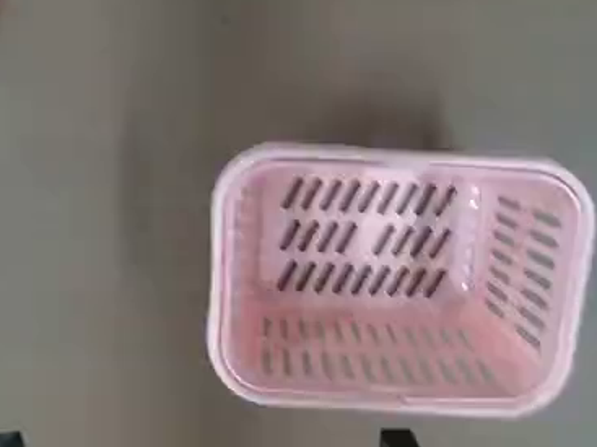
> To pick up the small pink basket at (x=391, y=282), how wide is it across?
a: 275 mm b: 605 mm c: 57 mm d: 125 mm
a: 275 mm
